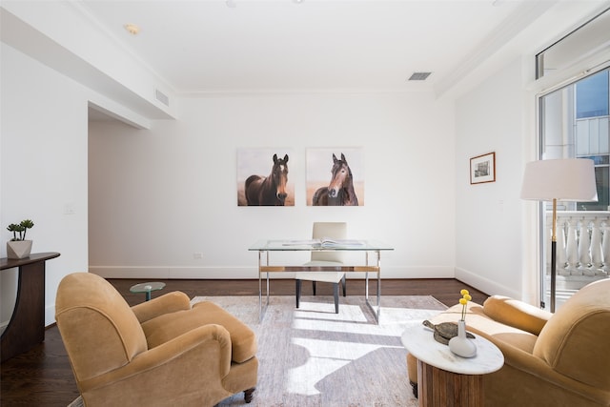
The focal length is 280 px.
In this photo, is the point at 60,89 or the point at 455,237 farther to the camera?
the point at 455,237

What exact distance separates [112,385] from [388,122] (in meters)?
4.61

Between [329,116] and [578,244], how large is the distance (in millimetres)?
3523

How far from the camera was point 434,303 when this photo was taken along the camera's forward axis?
3445mm

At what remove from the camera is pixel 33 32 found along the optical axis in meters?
2.27

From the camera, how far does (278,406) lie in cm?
174

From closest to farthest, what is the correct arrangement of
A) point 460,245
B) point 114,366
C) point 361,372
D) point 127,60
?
1. point 114,366
2. point 361,372
3. point 127,60
4. point 460,245

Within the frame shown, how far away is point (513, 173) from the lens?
3344 mm

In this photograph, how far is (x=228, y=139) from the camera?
4.65m

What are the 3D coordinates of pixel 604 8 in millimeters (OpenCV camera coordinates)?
(2608, -1700, 2402)

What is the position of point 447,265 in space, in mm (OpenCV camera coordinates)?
(2371, 1031, 4594)

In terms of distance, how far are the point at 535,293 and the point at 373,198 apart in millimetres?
2363

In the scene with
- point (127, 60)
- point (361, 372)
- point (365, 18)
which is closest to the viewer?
point (361, 372)

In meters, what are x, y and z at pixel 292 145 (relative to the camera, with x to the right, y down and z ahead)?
(-0.22, -0.98, 4.64)

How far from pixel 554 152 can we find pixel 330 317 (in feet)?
9.95

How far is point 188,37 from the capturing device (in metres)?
3.09

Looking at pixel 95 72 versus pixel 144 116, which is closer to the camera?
pixel 95 72

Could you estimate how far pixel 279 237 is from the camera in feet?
15.3

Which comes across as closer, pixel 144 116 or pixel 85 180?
pixel 85 180

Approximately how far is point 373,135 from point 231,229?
113 inches

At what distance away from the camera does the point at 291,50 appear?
336 centimetres

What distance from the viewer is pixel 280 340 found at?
2564 millimetres

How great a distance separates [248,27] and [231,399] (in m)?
3.32
